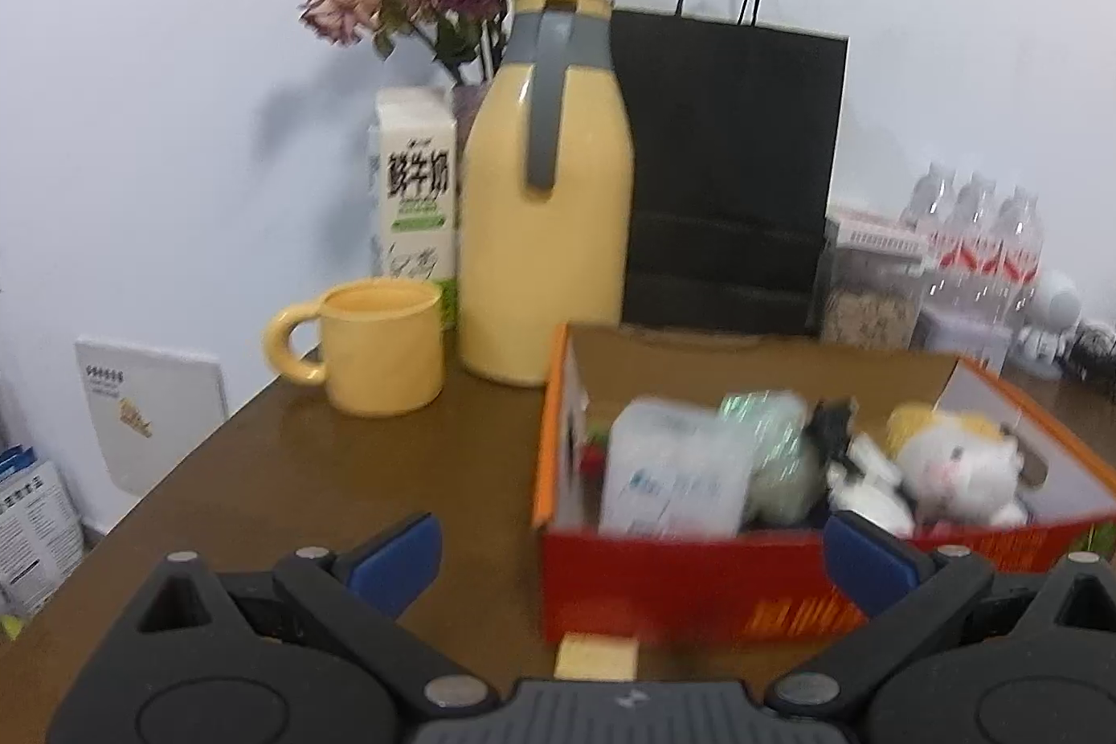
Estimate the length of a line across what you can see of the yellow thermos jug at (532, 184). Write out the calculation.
Real size ≈ 13.0 cm
Edges: (463, 182), (631, 187)
Size in pixels = sqrt((631 - 463)^2 + (187 - 182)^2) = 168 px
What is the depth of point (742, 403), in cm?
30.6
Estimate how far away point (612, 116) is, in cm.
43.4
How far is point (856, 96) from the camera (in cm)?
60.5
